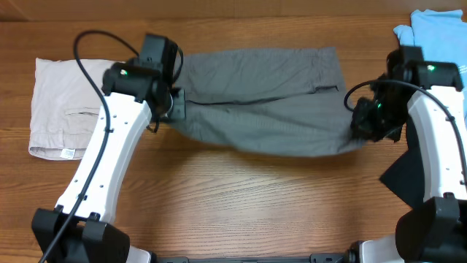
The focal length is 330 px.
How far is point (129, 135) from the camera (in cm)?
46.3
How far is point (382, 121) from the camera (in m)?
0.64
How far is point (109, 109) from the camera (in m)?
0.47
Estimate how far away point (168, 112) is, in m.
0.66
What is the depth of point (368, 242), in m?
0.66
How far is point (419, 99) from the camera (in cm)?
50.4
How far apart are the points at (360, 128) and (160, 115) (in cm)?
40.0
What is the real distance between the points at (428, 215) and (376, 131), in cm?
27.2
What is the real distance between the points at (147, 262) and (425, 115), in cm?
56.6
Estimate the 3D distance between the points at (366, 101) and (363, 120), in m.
0.05
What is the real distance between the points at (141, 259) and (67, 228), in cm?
22.0
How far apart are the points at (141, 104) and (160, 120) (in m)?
0.20
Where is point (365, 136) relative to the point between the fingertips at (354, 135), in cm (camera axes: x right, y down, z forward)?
-0.5, 0.1, -7.8
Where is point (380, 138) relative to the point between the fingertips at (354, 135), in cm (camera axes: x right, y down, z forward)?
2.5, 0.5, -8.2
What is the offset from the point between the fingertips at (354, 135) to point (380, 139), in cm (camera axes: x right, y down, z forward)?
2.5, 0.7, -8.3
